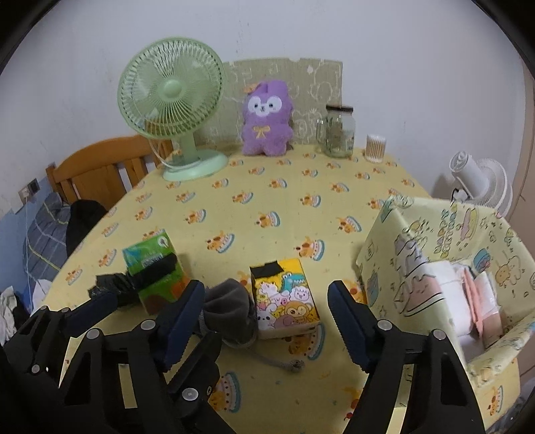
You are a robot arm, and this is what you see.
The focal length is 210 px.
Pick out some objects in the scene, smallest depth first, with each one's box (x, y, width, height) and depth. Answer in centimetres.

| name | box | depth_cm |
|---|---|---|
| gray drawstring pouch | [194, 279, 110, 93] | 15.6 |
| yellow cartoon box | [250, 258, 70, 81] | 16.4 |
| green box | [122, 230, 68, 85] | 17.4 |
| black strap | [127, 253, 51, 38] | 18.1 |
| green desk fan | [118, 37, 109, 144] | 27.0 |
| glass mason jar | [316, 105, 40, 53] | 45.2 |
| white ribbed cup | [364, 135, 22, 28] | 46.2 |
| purple plush toy | [242, 80, 51, 76] | 47.4 |

